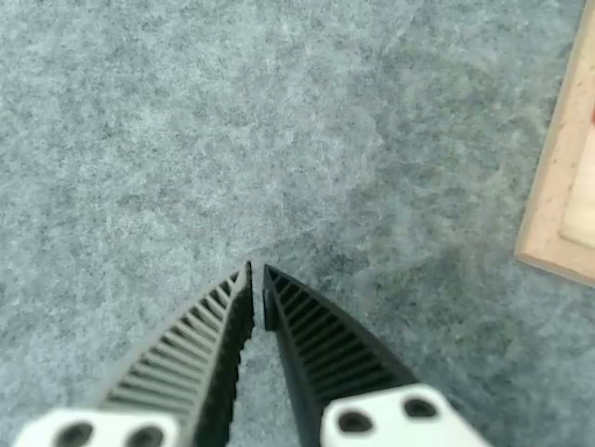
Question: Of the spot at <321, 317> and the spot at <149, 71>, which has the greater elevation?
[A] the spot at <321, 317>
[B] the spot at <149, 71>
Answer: [A] the spot at <321, 317>

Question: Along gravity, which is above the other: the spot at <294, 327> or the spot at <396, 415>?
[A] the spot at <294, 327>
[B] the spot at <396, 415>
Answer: [B] the spot at <396, 415>

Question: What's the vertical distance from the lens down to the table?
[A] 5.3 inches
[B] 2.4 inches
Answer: [A] 5.3 inches

